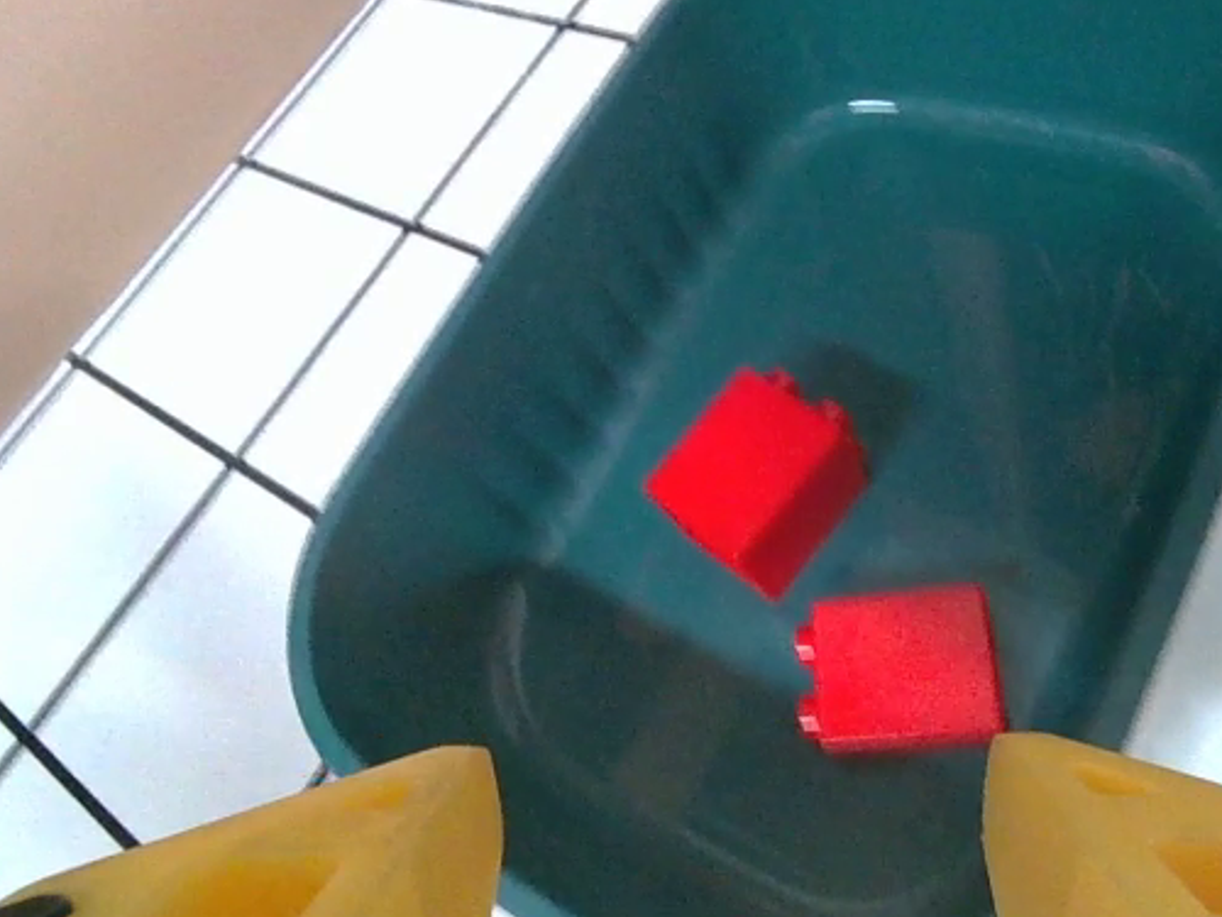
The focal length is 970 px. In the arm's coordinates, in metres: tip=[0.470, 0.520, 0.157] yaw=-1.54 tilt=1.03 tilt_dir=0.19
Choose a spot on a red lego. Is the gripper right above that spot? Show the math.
Red lego: at (768, 468)
Going straight down, the gripper lands at: (901, 911)
Gap right in the picture ≈ -0.015 m
Gap up in the picture ≈ 0.089 m
Picture right, in the arm's axes = (cos(yaw), sin(yaw)) = (cos(-1.54), sin(-1.54)) = (0.031, -1.000)
Picture up, in the arm's axes = (-sin(yaw), cos(yaw)) = (1.000, 0.031)
Move = gap right × picture right + gap up × picture up = -0.015 × (0.031, -1.000) + 0.089 × (1.000, 0.031) = (0.089, 0.018) m
New position = tip + move = (0.470, 0.520) + (0.089, 0.018) = (0.559, 0.538) m
Length of the move = √(0.089² + 0.018²) = 0.091 m
Lined up (within 0.02 m)? 0.091 ≥ 0.02, so no
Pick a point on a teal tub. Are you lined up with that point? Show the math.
Teal tub: at (973, 167)
Going straight down, the gripper lands at: (901, 911)
Gap right in the picture ≈ 0.044 m
Gap up in the picture ≈ 0.190 m
Picture right, in the arm's axes = (cos(yaw), sin(yaw)) = (cos(-1.54), sin(-1.54)) = (0.031, -1.000)
Picture up, in the arm's axes = (-sin(yaw), cos(yaw)) = (1.000, 0.031)
Move = gap right × picture right + gap up × picture up = 0.044 × (0.031, -1.000) + 0.190 × (1.000, 0.031) = (0.191, -0.038) m
New position = tip + move = (0.470, 0.520) + (0.191, -0.038) = (0.661, 0.482) m
Length of the move = √(0.191² + (-0.038)²) = 0.195 m
Lined up (within 0.02 m)? 0.195 ≥ 0.02, so no
